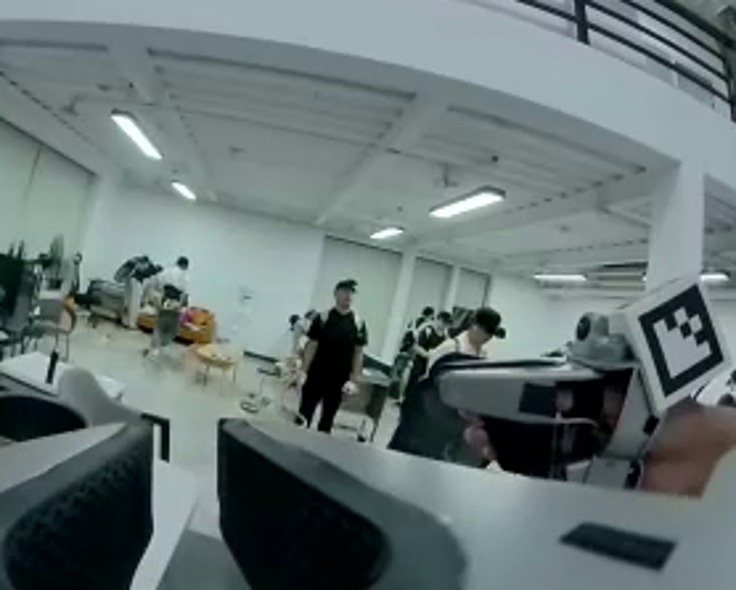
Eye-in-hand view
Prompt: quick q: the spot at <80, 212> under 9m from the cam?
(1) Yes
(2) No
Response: 1

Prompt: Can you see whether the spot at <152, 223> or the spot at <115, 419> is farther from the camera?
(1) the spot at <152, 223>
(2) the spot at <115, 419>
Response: 1

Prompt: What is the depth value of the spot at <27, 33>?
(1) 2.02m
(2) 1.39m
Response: 2

